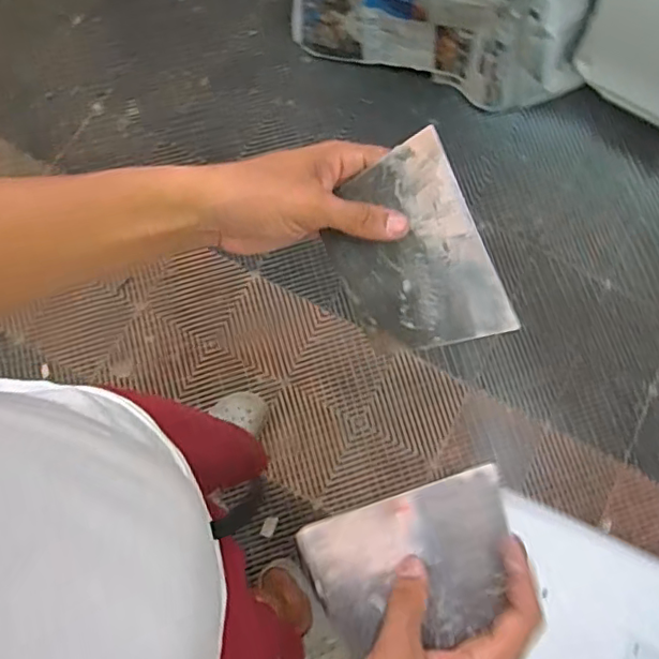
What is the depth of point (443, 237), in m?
0.40
